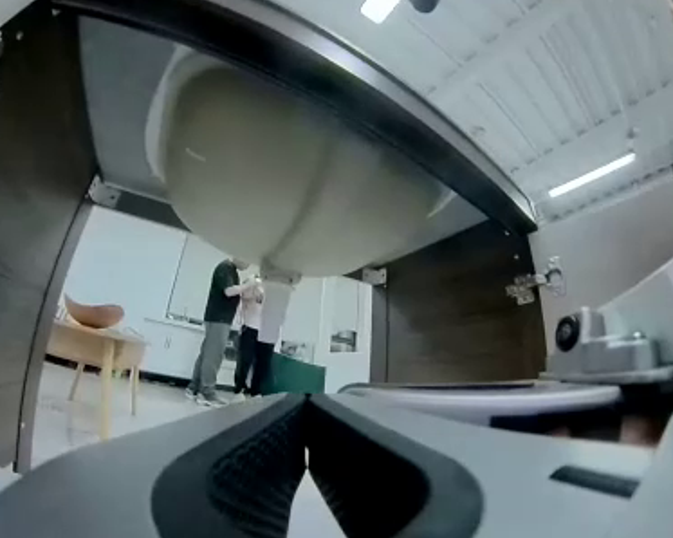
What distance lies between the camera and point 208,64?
0.798 feet

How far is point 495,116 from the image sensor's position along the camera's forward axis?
2.45 meters

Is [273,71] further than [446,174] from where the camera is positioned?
No

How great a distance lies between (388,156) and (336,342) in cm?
468.2

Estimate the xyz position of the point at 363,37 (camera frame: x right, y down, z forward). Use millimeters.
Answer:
(278, -1867, 1824)

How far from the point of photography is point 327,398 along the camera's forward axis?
0.354 feet

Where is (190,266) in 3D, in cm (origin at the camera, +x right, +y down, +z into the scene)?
(-210.8, -3.4, 359.3)

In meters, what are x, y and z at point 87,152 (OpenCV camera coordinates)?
(-0.420, -0.203, 0.330)

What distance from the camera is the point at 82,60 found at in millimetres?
206

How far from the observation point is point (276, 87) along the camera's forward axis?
263 millimetres

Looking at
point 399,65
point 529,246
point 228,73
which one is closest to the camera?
point 228,73

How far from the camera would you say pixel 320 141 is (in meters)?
0.30

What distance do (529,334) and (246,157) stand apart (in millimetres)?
514

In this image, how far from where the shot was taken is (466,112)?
96.60 inches

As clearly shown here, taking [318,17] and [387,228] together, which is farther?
[318,17]

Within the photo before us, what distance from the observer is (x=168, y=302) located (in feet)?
10.74

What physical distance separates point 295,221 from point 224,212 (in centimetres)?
10.1

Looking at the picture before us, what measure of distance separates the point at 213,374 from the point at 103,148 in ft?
7.79

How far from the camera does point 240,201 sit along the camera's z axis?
0.34 m

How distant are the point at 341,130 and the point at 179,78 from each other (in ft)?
0.69

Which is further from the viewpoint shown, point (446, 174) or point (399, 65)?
point (399, 65)

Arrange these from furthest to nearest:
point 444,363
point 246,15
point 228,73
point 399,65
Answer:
1. point 399,65
2. point 444,363
3. point 228,73
4. point 246,15
